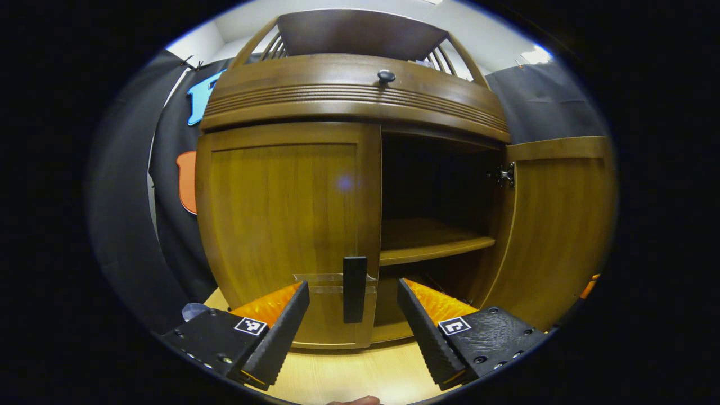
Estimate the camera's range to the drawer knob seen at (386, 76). Roughly 17.7 centimeters
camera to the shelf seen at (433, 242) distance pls Roughly 29.9 centimeters
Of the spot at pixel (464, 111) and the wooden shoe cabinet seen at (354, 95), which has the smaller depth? The wooden shoe cabinet seen at (354, 95)
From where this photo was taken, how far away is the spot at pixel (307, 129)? Roughly 18.4 centimeters
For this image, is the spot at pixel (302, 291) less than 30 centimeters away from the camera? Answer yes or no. Yes
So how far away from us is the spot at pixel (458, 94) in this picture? Roughly 20.7 centimeters
